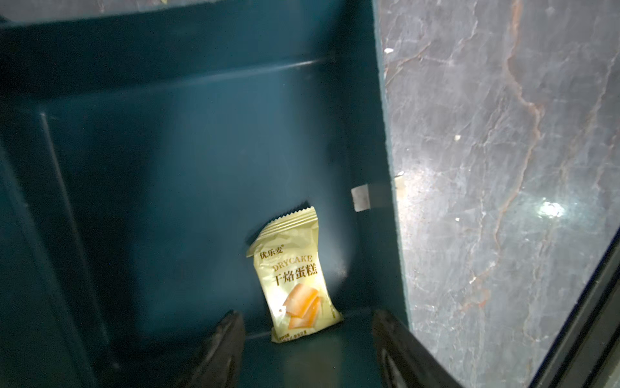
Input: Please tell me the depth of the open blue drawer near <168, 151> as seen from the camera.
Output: The open blue drawer near <168, 151> sits about 147 mm away.
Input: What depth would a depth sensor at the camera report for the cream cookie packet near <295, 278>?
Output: The camera is 153 mm from the cream cookie packet near <295, 278>.
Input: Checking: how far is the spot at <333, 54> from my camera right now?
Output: I'd say 145 mm.
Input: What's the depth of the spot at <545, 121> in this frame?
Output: Looks like 164 mm.
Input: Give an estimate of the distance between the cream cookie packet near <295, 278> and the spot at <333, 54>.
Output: Roughly 145 mm in a straight line.
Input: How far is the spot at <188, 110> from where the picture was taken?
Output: 145 mm, roughly.
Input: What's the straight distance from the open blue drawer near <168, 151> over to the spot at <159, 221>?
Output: I'd say 46 mm.
